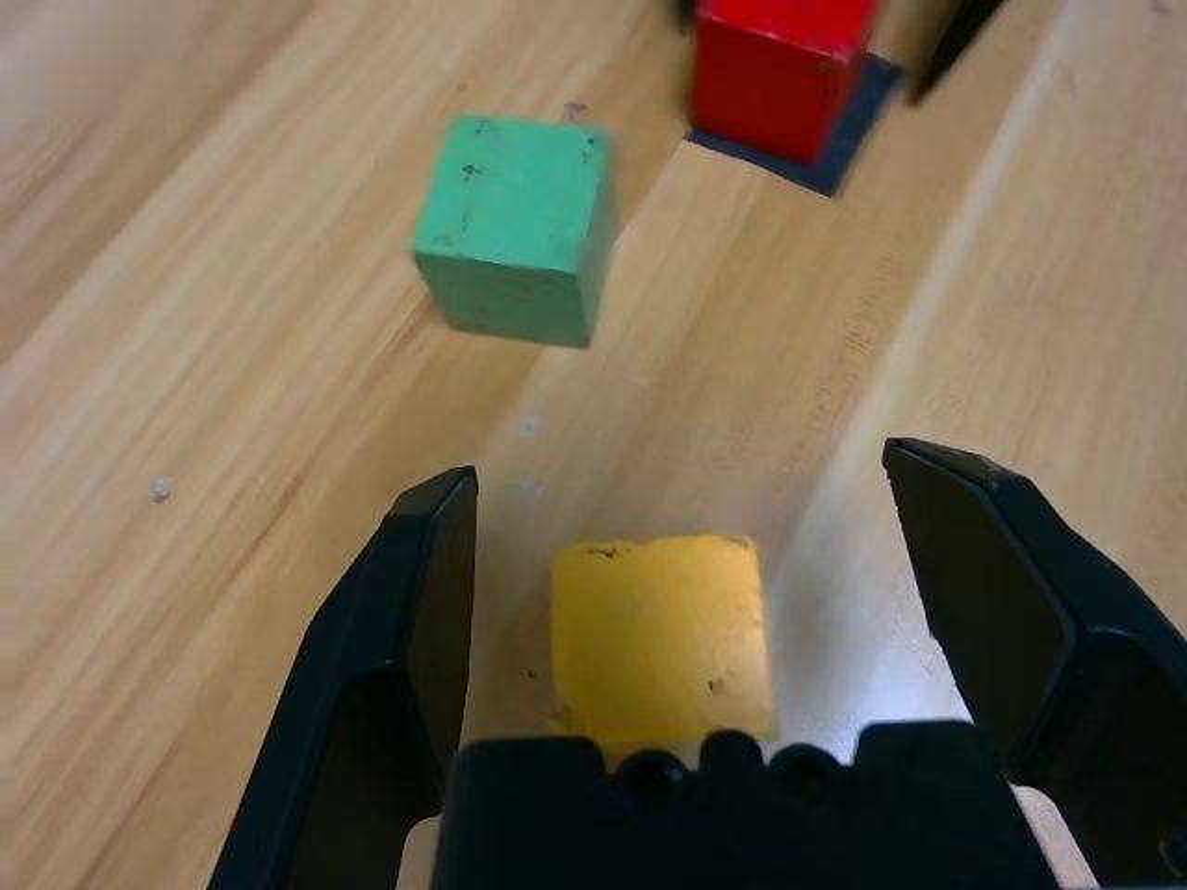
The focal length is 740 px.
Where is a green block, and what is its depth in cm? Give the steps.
Location: (516, 227)
Endpoints: (499, 333), (533, 123)
Span in the image = sqrt((533 - 499)^2 + (333 - 123)^2) = 213 px
True span ≈ 5.1 cm
Distance from the camera = focal length * true span / span in the image = 740 * 5.1 / 213 = 17.7 cm
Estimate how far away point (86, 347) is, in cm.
20.1
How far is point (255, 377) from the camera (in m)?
0.20
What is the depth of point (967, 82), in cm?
21.8
